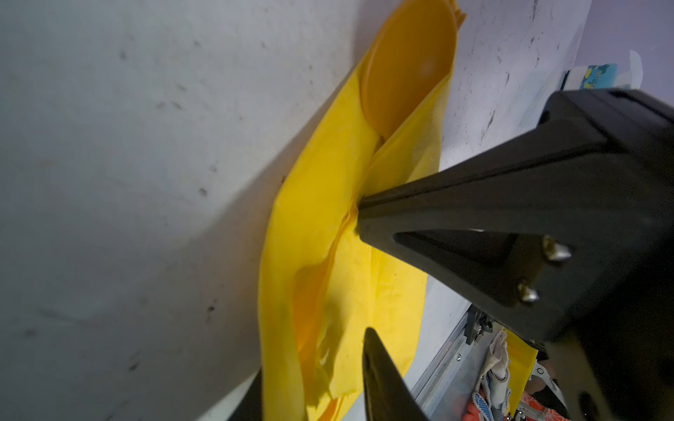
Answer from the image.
The camera sees the point at (354, 109) at a depth of 8.8 centimeters.
The range from the camera to the point at (371, 105) is 9.0 centimeters.
Along the camera's viewing axis, the point at (466, 291) is 9.7 centimeters out.
